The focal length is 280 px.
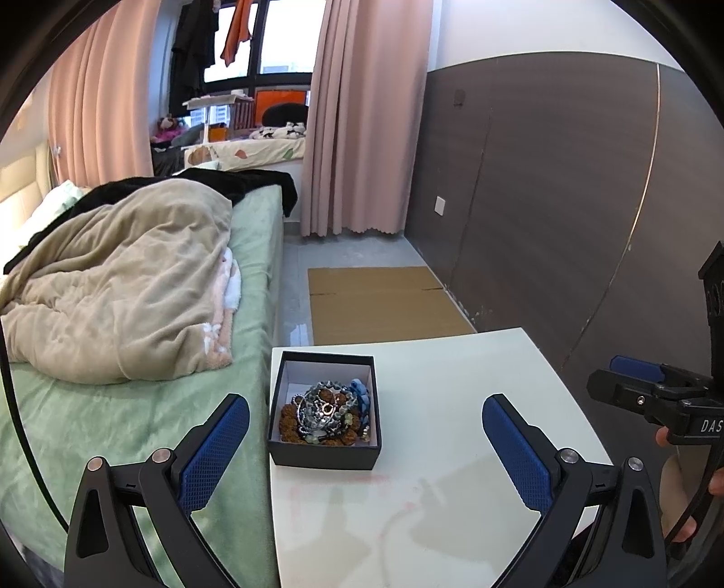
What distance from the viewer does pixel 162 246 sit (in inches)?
16.79

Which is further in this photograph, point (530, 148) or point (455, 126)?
point (455, 126)

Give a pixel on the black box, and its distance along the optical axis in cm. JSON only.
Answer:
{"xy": [324, 410], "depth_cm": 28.5}

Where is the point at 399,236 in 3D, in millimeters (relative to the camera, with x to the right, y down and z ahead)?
(245, -546, 1879)

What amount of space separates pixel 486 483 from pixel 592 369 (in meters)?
0.591

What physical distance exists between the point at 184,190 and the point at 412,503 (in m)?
0.746

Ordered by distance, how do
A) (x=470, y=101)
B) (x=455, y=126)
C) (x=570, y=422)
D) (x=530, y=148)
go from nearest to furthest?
(x=570, y=422) → (x=530, y=148) → (x=470, y=101) → (x=455, y=126)

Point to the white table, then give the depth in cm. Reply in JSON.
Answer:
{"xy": [457, 507], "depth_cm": 22.6}

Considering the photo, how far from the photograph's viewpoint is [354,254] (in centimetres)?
158.8

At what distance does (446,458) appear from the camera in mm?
273

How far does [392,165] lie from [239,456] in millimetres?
1619

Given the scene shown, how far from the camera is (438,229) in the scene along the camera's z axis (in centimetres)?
140.0

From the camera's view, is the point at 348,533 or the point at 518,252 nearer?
the point at 348,533

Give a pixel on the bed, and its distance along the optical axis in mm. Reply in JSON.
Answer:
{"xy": [136, 407], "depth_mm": 256}

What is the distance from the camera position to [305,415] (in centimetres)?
28.0

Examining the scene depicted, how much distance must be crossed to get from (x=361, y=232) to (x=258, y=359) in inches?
58.54

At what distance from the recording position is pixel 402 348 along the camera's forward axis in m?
0.408

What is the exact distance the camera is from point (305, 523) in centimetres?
20.3

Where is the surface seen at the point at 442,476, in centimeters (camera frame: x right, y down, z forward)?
(8.4, 17.4, 25.5)

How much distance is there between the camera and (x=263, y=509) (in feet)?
0.693
